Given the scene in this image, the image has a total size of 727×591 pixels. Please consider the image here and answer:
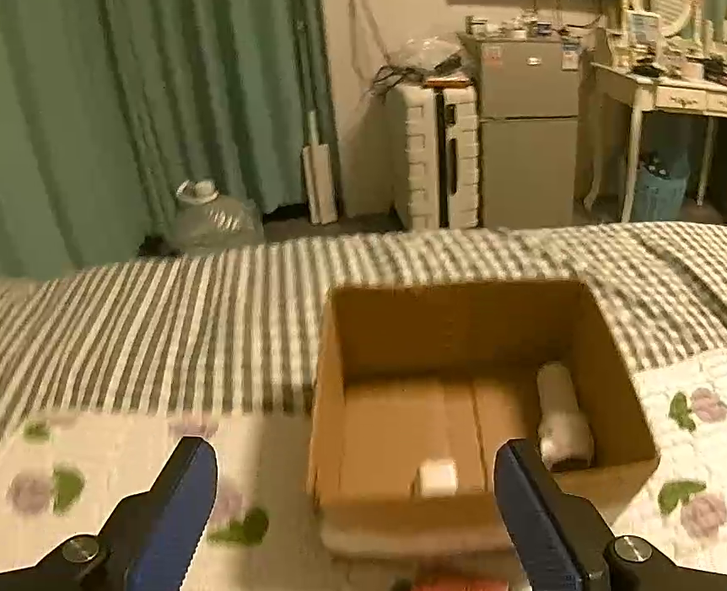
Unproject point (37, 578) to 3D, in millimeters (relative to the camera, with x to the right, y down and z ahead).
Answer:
(-52, 45, 62)

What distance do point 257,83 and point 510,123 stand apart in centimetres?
104.6

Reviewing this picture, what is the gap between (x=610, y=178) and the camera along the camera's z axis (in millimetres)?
2095

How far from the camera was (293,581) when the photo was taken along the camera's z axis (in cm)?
31.7

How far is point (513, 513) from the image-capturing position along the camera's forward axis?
0.329 feet

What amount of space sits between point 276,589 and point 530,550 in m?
0.283

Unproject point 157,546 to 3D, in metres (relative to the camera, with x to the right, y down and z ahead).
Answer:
(-0.036, 0.044, 0.078)

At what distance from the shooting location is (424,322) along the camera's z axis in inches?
16.21

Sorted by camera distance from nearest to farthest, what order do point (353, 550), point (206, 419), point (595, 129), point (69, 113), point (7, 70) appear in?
point (353, 550)
point (206, 419)
point (7, 70)
point (69, 113)
point (595, 129)

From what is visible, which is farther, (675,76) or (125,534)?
(675,76)

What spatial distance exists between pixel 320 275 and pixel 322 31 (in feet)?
5.545

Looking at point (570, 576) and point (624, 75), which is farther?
point (624, 75)

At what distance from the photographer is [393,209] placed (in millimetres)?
2312

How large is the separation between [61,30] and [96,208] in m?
0.679

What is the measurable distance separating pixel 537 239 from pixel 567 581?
61.0cm

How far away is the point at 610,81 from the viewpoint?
1.789 meters

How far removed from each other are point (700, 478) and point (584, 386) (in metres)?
0.134

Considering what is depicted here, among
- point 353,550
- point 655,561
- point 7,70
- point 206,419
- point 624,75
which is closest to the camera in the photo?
point 655,561

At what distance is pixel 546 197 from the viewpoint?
1930 mm

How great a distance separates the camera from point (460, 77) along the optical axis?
1669mm

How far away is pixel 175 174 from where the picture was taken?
7.140ft

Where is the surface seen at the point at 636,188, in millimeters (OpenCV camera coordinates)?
(1107, -441, 1872)

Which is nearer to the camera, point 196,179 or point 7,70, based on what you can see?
point 7,70
